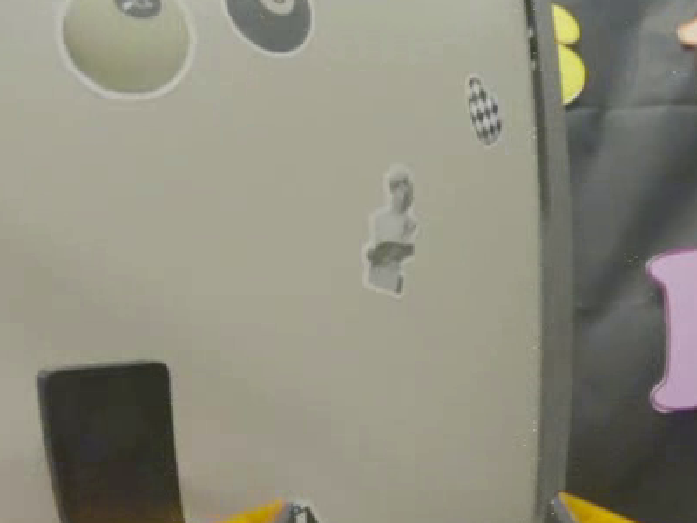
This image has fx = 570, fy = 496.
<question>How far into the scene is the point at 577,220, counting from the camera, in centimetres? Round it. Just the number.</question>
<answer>91</answer>
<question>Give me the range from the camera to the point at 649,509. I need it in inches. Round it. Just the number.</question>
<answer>32</answer>
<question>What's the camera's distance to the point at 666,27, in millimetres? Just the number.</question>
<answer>888</answer>
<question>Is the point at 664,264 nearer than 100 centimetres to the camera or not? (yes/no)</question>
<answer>yes</answer>
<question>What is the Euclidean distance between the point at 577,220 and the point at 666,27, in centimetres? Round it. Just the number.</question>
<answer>50</answer>
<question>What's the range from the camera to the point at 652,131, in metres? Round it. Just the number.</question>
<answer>0.88</answer>
